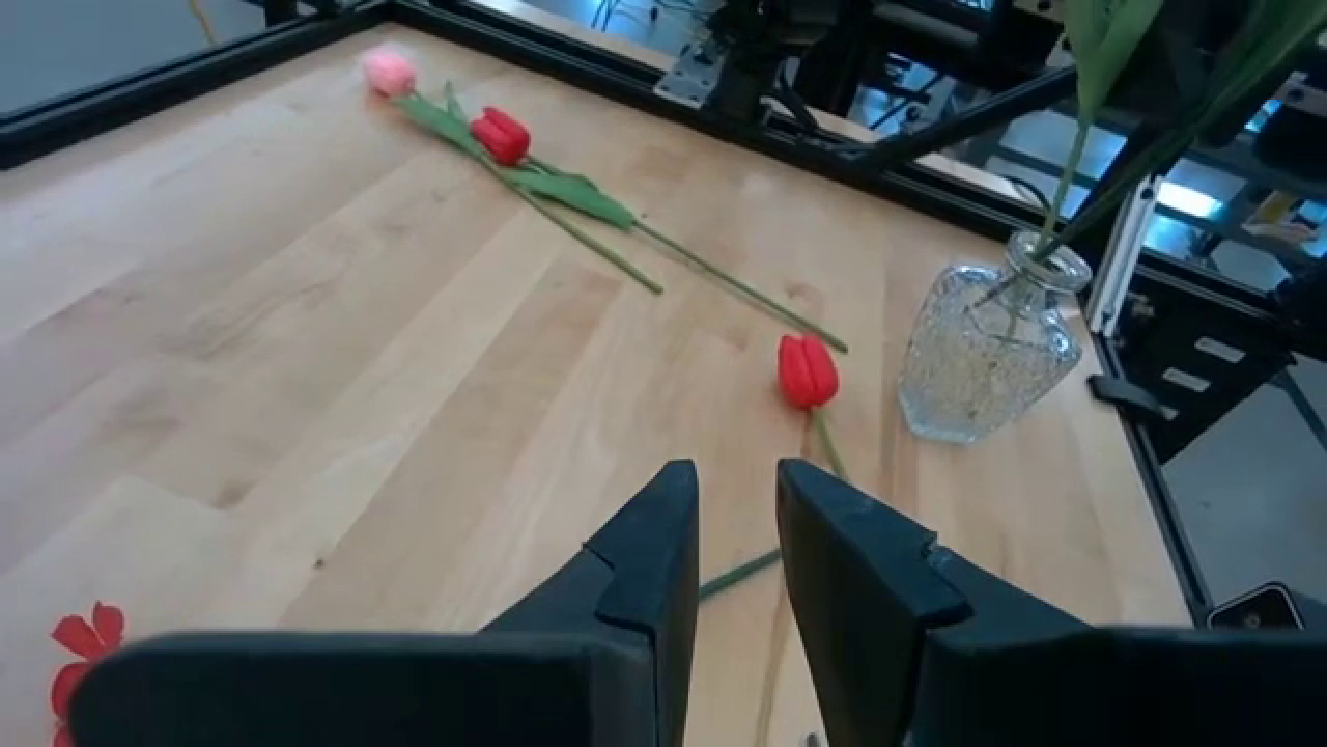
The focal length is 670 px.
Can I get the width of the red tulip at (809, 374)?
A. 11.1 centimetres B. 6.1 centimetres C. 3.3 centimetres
C.
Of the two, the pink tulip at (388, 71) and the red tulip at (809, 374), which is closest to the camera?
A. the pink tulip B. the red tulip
B.
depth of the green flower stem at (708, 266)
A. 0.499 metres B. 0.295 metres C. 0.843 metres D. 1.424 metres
A.
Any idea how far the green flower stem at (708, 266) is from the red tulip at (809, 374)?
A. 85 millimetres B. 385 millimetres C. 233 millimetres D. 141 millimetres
D.
